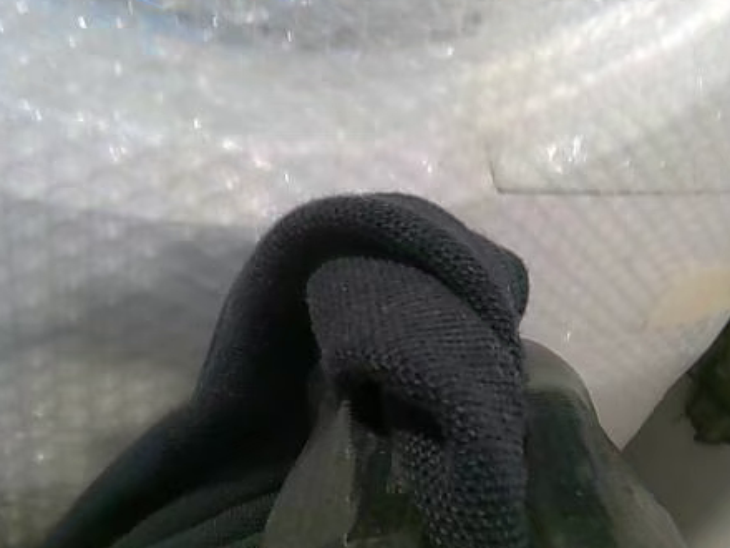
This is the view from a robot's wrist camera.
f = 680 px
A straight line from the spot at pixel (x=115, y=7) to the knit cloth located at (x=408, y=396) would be 5 inches long.
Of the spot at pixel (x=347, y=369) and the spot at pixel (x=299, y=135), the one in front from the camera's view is the spot at pixel (x=347, y=369).
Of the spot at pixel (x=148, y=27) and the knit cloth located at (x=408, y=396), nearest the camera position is the knit cloth located at (x=408, y=396).
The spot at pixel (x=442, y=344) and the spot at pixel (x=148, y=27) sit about 5 inches from each other.
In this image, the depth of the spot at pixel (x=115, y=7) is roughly 6 inches.
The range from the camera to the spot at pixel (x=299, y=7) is 6 inches.
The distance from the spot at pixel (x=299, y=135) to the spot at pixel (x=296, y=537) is 5 inches.
